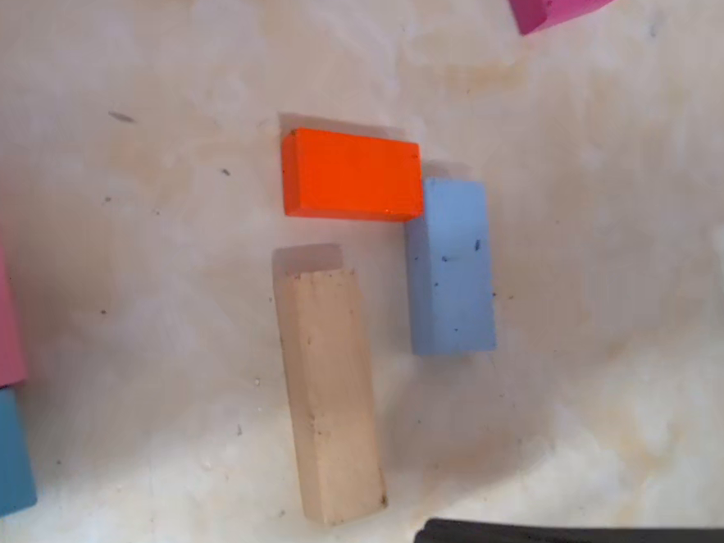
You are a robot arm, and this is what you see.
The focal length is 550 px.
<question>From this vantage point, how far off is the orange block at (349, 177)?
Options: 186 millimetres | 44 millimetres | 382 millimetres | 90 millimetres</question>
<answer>186 millimetres</answer>
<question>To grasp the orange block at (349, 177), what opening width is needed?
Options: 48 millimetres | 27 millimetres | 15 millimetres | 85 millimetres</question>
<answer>27 millimetres</answer>
